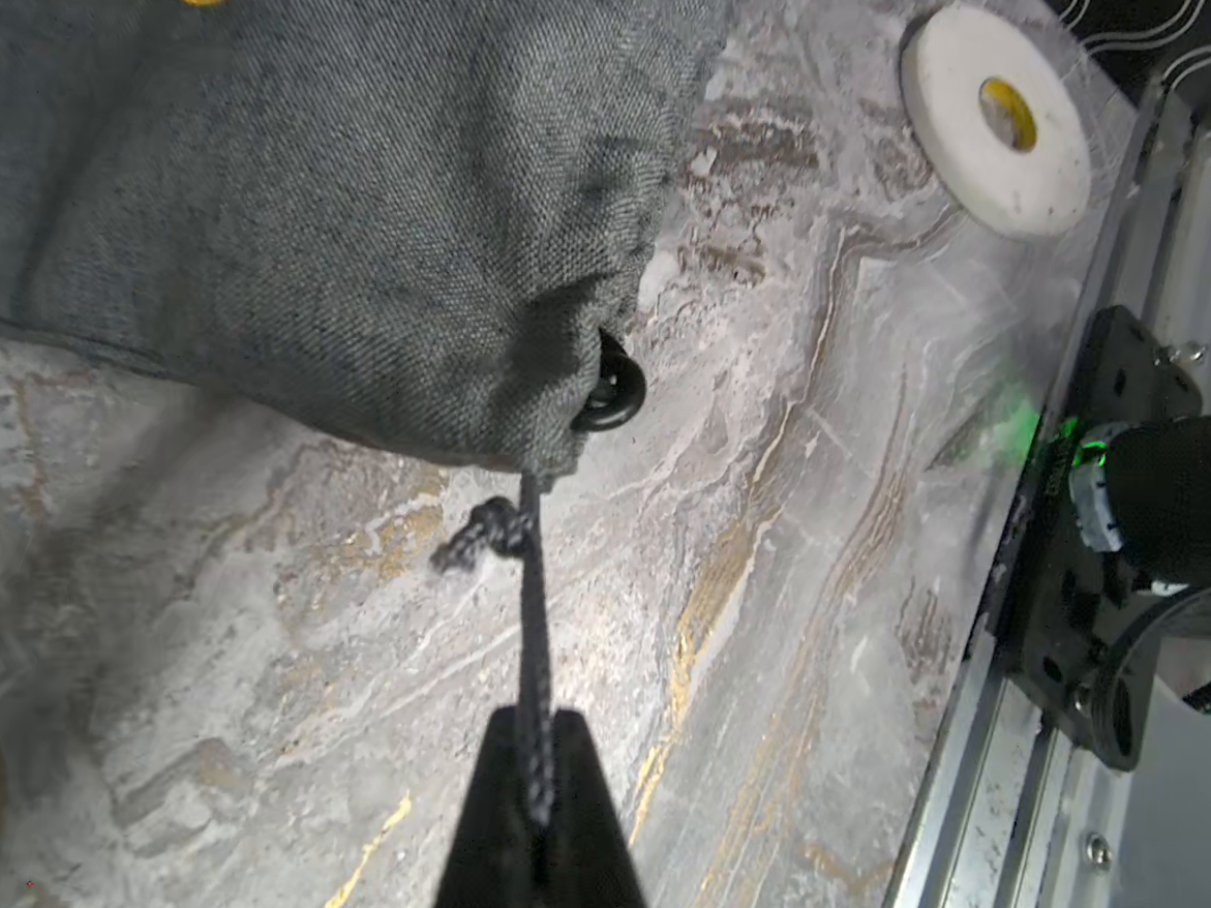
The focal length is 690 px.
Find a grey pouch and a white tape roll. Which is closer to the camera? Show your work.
Grey pouch: at (221, 74), depth ≈ 16.0 cm
White tape roll: at (993, 109), depth ≈ 36.6 cm
Depths: 16.0 < 36.6
Closer: grey pouch
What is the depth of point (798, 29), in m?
0.325
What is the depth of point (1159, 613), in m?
0.274
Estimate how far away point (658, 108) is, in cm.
16.5
